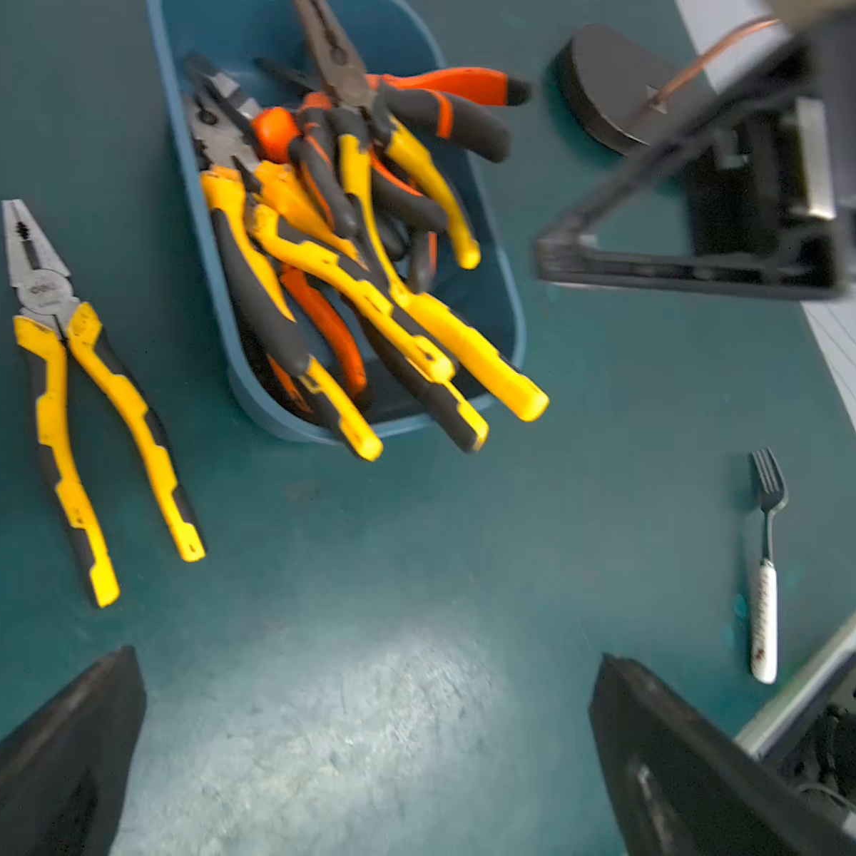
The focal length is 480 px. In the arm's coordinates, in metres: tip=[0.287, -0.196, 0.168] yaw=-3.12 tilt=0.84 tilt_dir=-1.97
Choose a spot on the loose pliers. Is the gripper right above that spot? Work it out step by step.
Loose pliers: at (44, 293)
Where the gripper would land: (235, 611)
Offset right in the image ≈ -0.096 m
Offset up in the image ≈ 0.132 m
Image right, in the arm's axes = (cos(yaw), sin(yaw)) = (cos(-3.12), sin(-3.12)) = (-1.000, -0.022)
Image up, in the arm's axes = (-sin(yaw), cos(yaw)) = (0.022, -1.000)
Move = offset right × image right + offset up × image up = -0.096 × (-1.000, -0.022) + 0.132 × (0.022, -1.000) = (0.099, -0.130) m
Goal = tip + move = (0.287, -0.196) + (0.099, -0.130) = (0.386, -0.326) m
Length of the move = √(0.099² + (-0.130)²) = 0.163 m
Lined up (within 0.02 m)? 0.163 ≥ 0.02, so no
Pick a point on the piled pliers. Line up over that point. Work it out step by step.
Piled pliers: at (343, 244)
Where the gripper would land: (235, 611)
Offset right in the image ≈ 0.026 m
Offset up in the image ≈ 0.155 m
Image right, in the arm's axes = (cos(yaw), sin(yaw)) = (cos(-3.12), sin(-3.12)) = (-1.000, -0.022)
Image up, in the arm's axes = (-sin(yaw), cos(yaw)) = (0.022, -1.000)
Move = offset right × image right + offset up × image up = 0.026 × (-1.000, -0.022) + 0.155 × (0.022, -1.000) = (-0.023, -0.156) m
Goal = tip + move = (0.287, -0.196) + (-0.023, -0.156) = (0.264, -0.352) m
Length of the move = √((-0.023)² + (-0.156)²) = 0.158 m
Lined up already (within 0.02 m)? 0.158 ≥ 0.02, so no
